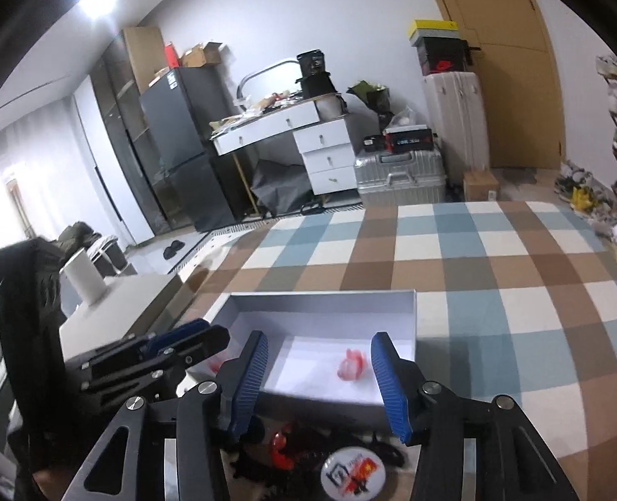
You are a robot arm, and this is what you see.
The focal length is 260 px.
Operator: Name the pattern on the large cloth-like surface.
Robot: Checked, in brown, blue and white
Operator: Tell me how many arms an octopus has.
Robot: An octopus has eight arms.
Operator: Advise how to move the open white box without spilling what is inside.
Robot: Hold it by opposite sides, keep it level and move it slowly.
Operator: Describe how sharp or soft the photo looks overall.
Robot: The photo looks somewhat soft, with fine details in the background smeared.
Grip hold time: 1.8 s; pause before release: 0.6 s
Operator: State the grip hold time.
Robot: 1.8 s
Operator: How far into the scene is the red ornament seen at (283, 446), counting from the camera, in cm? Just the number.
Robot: 14.9
